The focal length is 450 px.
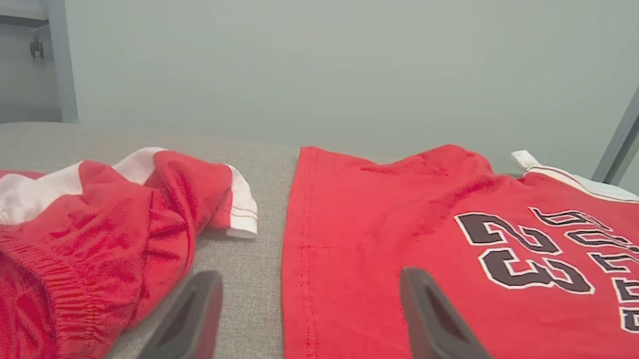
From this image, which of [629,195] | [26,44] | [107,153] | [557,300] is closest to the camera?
[557,300]

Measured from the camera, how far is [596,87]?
2.603 ft

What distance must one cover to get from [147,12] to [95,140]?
0.335m

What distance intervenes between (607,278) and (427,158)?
0.614 ft

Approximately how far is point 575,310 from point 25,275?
0.321 m

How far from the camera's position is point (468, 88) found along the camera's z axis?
78.0 cm

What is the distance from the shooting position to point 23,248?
0.216 meters

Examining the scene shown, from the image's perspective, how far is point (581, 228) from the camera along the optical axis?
1.263 ft

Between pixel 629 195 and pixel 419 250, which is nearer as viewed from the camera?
pixel 419 250

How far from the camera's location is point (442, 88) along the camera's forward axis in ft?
2.548

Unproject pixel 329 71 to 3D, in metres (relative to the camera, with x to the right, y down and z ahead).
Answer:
(0.015, -0.173, 0.753)

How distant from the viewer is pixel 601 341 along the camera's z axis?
0.268m

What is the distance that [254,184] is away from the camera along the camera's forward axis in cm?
38.9

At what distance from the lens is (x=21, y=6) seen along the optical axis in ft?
7.293

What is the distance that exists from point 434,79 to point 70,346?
0.695 meters

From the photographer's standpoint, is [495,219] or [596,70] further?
[596,70]

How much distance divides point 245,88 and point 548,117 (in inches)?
20.93

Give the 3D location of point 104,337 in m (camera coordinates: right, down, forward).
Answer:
(-0.101, 0.074, 0.205)

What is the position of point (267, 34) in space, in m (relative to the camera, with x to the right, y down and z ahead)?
(-0.081, -0.222, 0.719)

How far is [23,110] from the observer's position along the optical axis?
61.92 inches

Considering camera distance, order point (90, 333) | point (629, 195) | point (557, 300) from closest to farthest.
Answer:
point (90, 333), point (557, 300), point (629, 195)

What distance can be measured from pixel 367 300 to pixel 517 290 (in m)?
0.107
